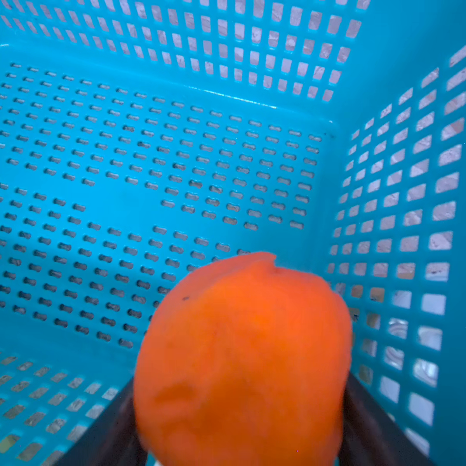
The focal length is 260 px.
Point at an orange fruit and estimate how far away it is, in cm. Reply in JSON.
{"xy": [245, 354], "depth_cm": 6.7}
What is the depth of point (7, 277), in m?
0.181
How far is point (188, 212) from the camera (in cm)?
18.3
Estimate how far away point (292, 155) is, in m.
0.191
